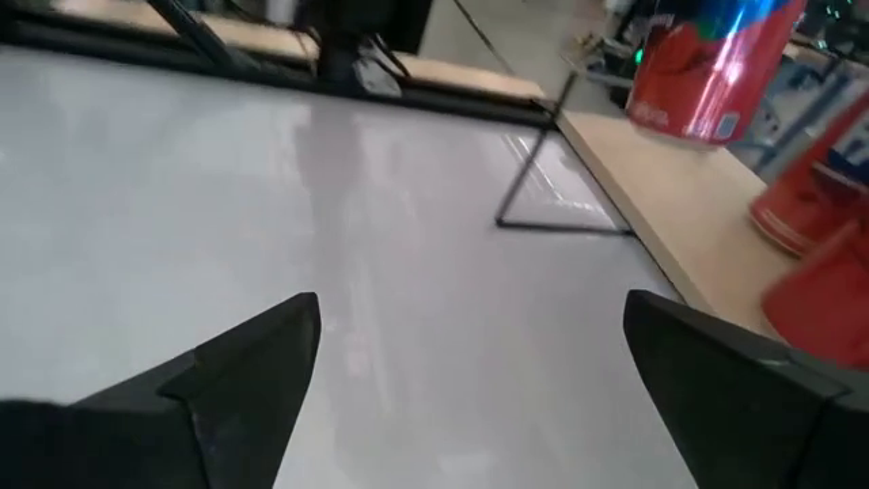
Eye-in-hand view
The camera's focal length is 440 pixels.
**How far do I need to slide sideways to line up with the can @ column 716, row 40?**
Right by 129 mm.

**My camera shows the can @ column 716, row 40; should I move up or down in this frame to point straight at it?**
Up.

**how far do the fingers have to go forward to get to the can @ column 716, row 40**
141 mm.

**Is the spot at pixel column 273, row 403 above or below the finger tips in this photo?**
Below.

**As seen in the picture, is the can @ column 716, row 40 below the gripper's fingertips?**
No.

